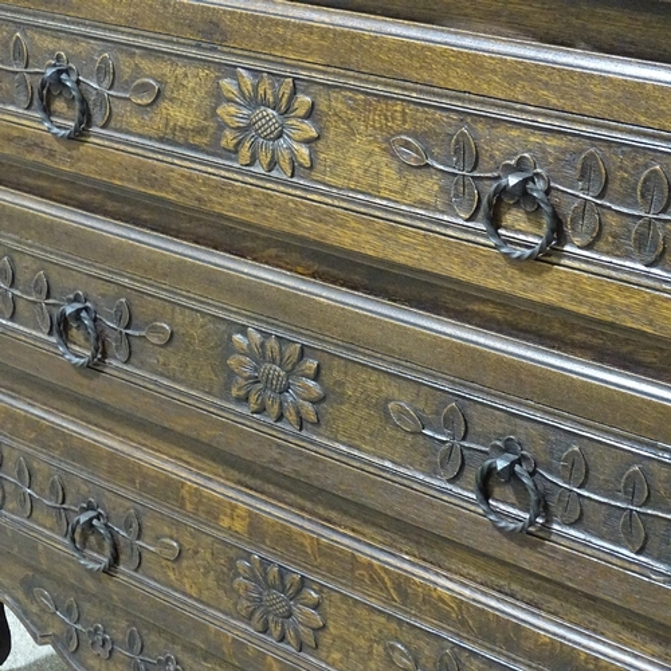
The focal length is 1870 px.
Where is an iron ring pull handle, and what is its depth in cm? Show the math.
Position in the image: (506, 474)
Edge pixels: (503, 440), (515, 532)
Apparent span = sqrt((515 - 503)^2 + (532 - 440)^2) = 93 px
Physical span: about 7.0 cm
Depth = focal length * physical span / apparent span = 1870 * 7.0 / 93 = 140.8 cm
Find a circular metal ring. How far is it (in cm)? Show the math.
Position in the image: (541, 203)
Edge pixels: (506, 177), (536, 258)
Apparent span = sqrt((536 - 506)^2 + (258 - 177)^2) = 86 px
Physical span: about 6.1 cm
Depth = focal length * physical span / apparent span = 1870 * 6.1 / 86 = 132.6 cm
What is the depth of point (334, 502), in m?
1.601
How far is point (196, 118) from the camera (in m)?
1.512
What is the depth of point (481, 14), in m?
1.336
